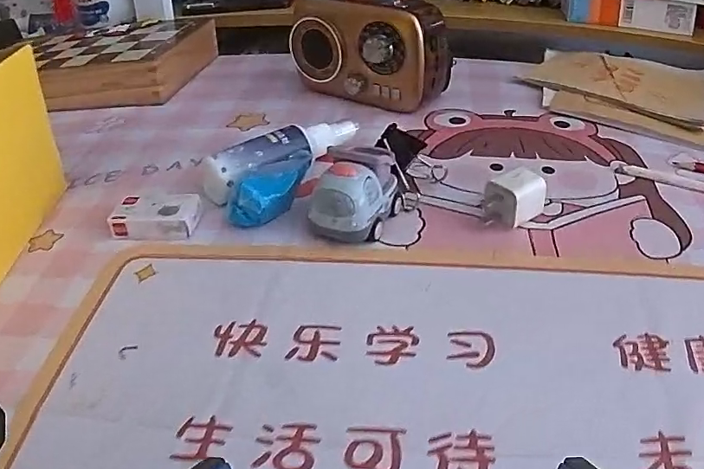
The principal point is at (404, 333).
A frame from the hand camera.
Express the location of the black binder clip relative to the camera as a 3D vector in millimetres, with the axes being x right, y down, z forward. (9, -104, 387)
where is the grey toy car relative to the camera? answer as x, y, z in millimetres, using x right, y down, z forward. (-19, -61, 351)
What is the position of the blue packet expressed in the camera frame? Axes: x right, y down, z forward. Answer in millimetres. (-72, -70, 368)
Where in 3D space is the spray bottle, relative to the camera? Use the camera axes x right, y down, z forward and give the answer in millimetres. (-77, -104, 403)
